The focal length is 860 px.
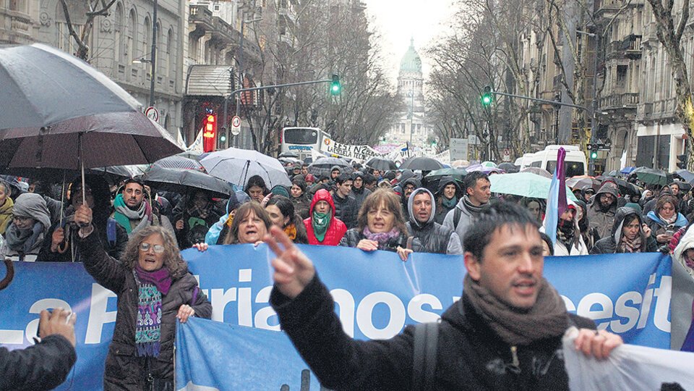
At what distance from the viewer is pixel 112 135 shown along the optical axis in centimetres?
564

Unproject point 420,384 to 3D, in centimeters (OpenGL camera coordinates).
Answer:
(21, -53, -242)

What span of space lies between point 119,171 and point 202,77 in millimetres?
37473

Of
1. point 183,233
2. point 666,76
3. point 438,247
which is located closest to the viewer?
point 438,247

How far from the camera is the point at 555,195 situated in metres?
5.91

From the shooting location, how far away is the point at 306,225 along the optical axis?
7.82 meters

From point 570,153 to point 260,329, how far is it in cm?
2304

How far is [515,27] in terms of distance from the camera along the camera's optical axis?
37938mm

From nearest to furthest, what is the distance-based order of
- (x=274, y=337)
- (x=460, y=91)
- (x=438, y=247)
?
(x=274, y=337)
(x=438, y=247)
(x=460, y=91)

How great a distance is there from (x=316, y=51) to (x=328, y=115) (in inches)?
856

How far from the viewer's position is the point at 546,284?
245cm

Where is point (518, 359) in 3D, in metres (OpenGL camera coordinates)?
(0.48, -0.45, -2.38)

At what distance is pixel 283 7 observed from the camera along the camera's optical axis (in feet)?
193

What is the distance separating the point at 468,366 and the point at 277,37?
53.3 metres

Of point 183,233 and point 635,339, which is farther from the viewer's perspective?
point 183,233

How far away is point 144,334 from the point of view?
470 cm

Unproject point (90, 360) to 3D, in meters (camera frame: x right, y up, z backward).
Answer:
(-1.58, -1.02, -5.29)

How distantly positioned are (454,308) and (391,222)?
3723 mm

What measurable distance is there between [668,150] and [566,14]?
7640mm

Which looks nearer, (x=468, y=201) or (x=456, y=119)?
(x=468, y=201)

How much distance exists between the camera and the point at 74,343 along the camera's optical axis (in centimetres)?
295

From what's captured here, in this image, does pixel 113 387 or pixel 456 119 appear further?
pixel 456 119

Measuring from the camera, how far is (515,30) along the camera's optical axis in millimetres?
38062
